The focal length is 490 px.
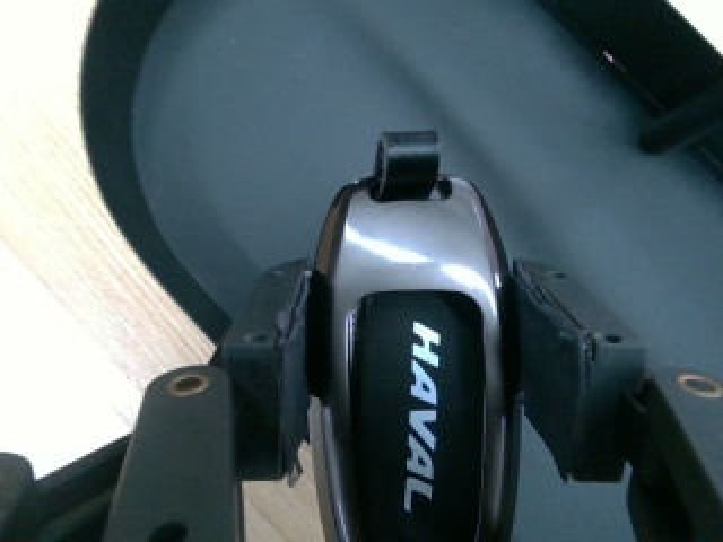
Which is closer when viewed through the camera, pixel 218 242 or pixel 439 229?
pixel 439 229

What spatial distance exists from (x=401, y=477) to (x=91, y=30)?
5.52 inches

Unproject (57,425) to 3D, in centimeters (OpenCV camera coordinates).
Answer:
(-9.7, 5.0, 15.8)

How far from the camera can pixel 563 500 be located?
0.154m

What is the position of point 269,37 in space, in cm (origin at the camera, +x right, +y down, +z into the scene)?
(-3.1, -7.9, 16.6)

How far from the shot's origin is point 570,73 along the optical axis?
0.536ft

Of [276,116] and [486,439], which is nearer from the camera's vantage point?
[486,439]

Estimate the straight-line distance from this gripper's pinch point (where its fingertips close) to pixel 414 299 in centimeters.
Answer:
3.2

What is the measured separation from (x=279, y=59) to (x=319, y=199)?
50 millimetres

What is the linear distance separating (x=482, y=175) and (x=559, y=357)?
0.100 m

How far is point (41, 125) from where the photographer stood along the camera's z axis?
16.5cm

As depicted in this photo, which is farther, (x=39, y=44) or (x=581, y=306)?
(x=39, y=44)

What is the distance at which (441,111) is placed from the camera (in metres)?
0.163

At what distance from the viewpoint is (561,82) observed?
0.163m

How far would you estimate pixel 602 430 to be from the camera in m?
0.069

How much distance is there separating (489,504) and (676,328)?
113 mm

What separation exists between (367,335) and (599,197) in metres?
0.116

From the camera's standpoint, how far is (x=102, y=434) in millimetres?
158

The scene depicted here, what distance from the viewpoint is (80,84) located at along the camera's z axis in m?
0.134

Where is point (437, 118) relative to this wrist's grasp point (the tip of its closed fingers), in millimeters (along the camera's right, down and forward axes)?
(15, -57, 51)

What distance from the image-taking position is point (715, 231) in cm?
15.9

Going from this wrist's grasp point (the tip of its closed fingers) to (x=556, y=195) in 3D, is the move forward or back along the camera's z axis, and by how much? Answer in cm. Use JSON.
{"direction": "forward", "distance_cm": 4.9}

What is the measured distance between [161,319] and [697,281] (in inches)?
6.89

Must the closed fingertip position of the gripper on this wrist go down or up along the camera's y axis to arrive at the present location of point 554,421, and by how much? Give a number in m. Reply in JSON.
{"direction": "down", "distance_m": 0.017}

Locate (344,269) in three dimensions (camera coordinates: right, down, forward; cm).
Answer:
(-0.3, 0.0, 8.2)
